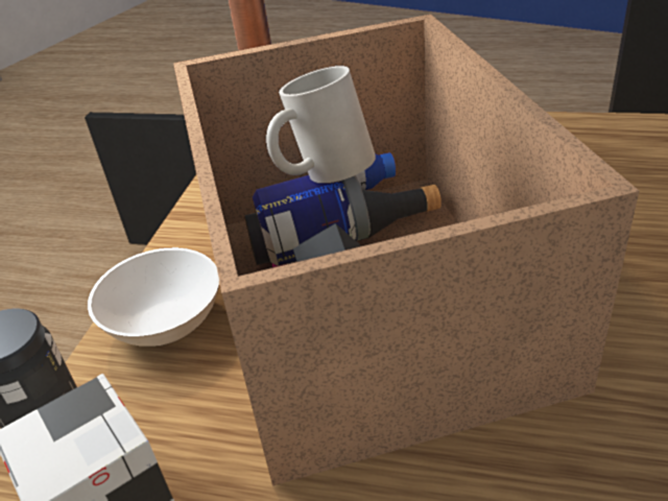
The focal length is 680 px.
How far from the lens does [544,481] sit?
551 mm

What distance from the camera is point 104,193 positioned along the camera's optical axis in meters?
2.664

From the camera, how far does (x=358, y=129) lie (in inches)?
24.17

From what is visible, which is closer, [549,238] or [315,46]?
[549,238]

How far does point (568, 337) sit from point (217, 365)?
33.9cm

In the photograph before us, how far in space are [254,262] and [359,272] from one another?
0.367 metres

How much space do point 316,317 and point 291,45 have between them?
397 mm

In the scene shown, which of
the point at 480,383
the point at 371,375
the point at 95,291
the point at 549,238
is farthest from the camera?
the point at 95,291

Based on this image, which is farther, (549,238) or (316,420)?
(316,420)

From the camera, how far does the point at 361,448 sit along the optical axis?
0.572 metres

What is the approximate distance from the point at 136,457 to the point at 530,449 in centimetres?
34.0

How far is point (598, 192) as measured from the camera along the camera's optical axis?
48.2 cm

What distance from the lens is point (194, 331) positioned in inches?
28.59

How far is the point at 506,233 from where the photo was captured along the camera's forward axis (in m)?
0.470

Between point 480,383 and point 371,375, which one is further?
point 480,383

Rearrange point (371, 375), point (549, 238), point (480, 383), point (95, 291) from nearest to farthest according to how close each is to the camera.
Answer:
1. point (549, 238)
2. point (371, 375)
3. point (480, 383)
4. point (95, 291)

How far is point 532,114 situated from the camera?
0.580m

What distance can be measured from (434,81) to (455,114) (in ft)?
0.207

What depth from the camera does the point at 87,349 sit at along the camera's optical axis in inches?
28.36

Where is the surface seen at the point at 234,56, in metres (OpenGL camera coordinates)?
(-0.110, 0.213, -0.744)

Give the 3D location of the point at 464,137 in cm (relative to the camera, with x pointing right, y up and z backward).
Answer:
(14.3, 12.4, -74.0)

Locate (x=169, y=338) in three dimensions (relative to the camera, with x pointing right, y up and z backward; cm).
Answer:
(-16.5, -8.8, -67.8)

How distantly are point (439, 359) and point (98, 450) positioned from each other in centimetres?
26.2
